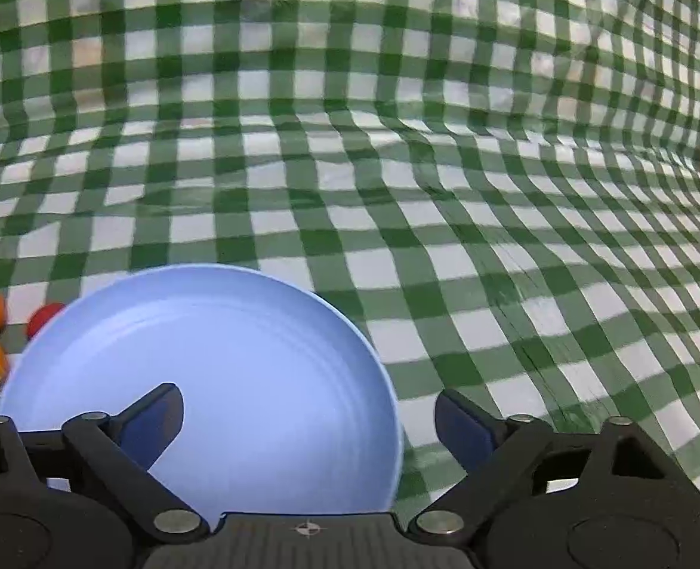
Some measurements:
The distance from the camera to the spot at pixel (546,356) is 280 millimetres.
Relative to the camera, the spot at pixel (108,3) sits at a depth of 340 millimetres.
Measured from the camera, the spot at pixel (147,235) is 299 millimetres away.
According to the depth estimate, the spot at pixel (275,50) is 426 millimetres from the camera.
